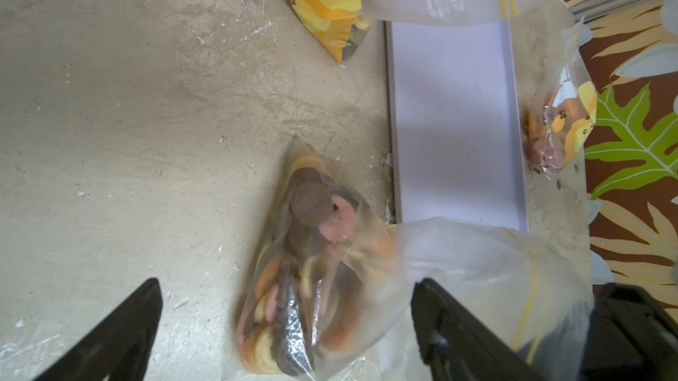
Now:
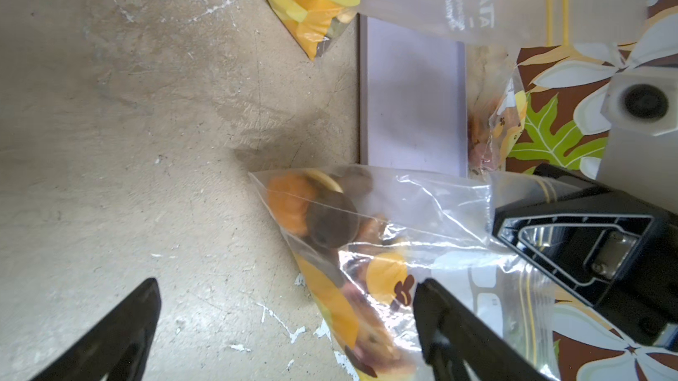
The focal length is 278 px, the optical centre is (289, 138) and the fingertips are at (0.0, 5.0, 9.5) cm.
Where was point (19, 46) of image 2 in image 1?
[139, 64]
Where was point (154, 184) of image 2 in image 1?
[219, 157]
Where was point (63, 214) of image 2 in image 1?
[162, 172]
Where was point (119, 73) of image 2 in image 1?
[195, 78]
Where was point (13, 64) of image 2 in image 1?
[136, 75]
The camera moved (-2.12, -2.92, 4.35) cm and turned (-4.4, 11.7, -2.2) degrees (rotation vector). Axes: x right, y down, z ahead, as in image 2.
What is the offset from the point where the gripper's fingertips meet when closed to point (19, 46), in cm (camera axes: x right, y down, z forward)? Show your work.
Same point in image 1: (139, 64)
Lens distortion: small
With the camera's turn undone = (139, 64) rotated by (4.4, -11.7, 2.2) degrees = (54, 19)
Parallax in x = 54 - 19 = 35 px
Pixels from centre = 54 - 289 = -235 px
Depth = (focal length * move right - pixels from centre * move ahead) / parallax = (278 * (-2.12) - (-235) * 4.35) / 35 = (-589.36 - (-1022.25)) / 35 = 432.89 / 35 = 12.4 cm
Right of the camera ~ -12.1 cm
Down from the camera ~ -3.9 cm
Offset = (right, down, depth) - fingertips = (-12.1, -3.9, 12.4) - (0.0, 5.0, 9.5) = (-12.1, -8.9, 2.9) cm
Between the fingers? no
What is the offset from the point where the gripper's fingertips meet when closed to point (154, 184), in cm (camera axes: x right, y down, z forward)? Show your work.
Same point in image 1: (219, 157)
Lens distortion: small
With the camera's turn undone = (219, 157) rotated by (4.4, -11.7, 2.2) degrees = (154, 132)
Parallax in y = 132 - 184 = -52 px
Pixels from centre = 132 - 138 = -6 px
Depth = (focal length * move down - pixels from centre * move ahead) / parallax = (278 * (-2.92) - (-6) * 4.35) / (-52) = (-811.76 - (-26.1)) / (-52) = -785.66 / (-52) = 15.1 cm
Right of the camera ~ -7.3 cm
Down from the camera ~ 2.3 cm
Offset = (right, down, depth) - fingertips = (-7.3, 2.3, 15.1) - (0.0, 5.0, 9.5) = (-7.3, -2.7, 5.6) cm
Between the fingers? no
